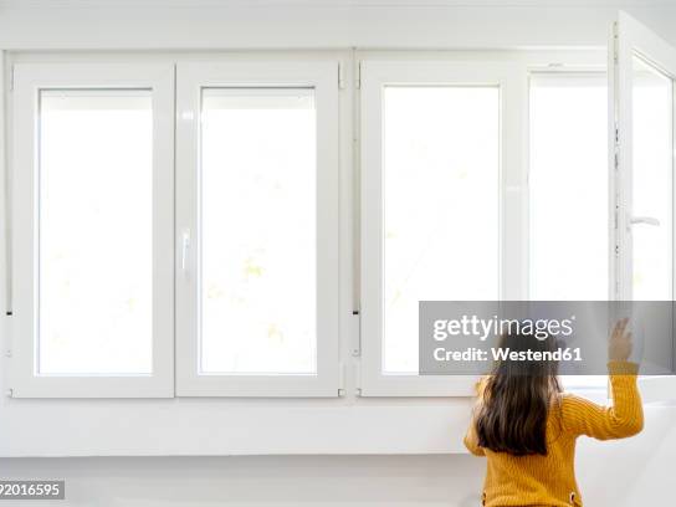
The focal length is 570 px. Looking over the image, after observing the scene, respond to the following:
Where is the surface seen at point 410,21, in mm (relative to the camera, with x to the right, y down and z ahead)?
(234, -746, 1821)

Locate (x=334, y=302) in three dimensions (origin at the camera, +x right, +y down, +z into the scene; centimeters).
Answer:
(-1, 16, 184)

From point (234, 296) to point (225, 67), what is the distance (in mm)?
746

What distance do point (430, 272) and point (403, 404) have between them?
0.44 metres

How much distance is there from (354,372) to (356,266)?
35cm

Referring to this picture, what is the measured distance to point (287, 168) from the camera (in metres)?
1.90

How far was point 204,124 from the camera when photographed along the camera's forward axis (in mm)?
1888

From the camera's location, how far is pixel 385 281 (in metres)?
1.87

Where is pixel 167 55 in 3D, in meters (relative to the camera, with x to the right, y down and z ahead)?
(-0.56, -0.65, 1.88)

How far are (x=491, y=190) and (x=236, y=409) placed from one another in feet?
3.58

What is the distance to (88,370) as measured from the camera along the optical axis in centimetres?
191

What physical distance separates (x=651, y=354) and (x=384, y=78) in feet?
3.94

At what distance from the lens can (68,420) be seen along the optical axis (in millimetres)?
1843

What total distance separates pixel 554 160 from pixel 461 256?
1.50 feet

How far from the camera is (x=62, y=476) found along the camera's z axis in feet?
6.26

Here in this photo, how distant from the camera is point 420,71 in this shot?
1.83 metres

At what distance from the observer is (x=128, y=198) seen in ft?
6.30

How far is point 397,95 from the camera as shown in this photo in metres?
1.87
